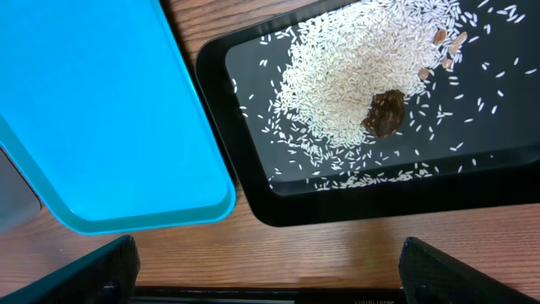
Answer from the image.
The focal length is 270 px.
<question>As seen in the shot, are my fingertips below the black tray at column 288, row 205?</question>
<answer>Yes.</answer>
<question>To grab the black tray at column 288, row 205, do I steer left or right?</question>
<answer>Right.</answer>
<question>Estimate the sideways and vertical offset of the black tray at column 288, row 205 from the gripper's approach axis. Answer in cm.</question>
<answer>Right by 2.1 cm, down by 10.9 cm.</answer>
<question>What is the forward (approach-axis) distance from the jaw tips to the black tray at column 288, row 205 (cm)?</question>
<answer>17.8 cm.</answer>
